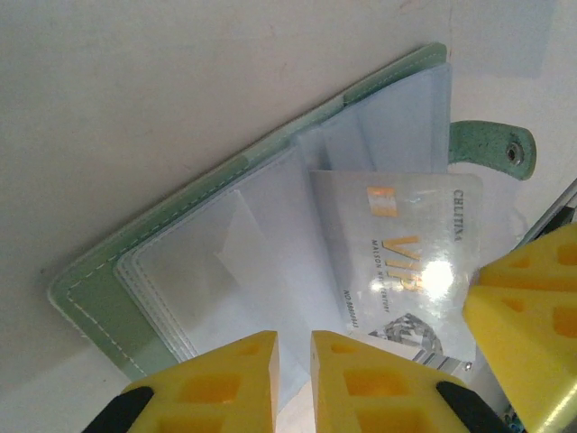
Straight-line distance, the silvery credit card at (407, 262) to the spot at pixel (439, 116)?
7.3 centimeters
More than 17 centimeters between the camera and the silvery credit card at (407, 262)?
No
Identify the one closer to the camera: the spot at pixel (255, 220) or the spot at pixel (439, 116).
The spot at pixel (255, 220)
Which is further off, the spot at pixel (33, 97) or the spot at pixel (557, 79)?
The spot at pixel (557, 79)
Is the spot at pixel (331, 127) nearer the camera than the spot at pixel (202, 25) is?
No
